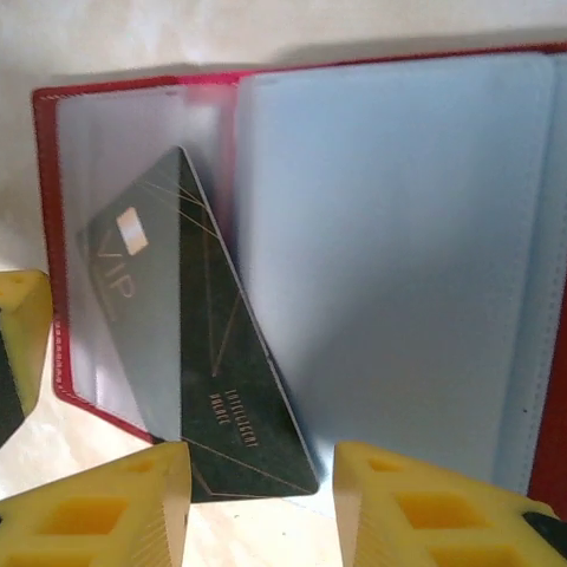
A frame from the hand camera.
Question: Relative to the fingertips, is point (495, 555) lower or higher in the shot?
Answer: lower

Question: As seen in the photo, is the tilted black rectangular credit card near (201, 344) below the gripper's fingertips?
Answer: no

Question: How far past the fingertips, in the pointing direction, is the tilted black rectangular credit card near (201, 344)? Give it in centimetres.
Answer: 3.1

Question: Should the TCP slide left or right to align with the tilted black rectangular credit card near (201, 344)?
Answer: left

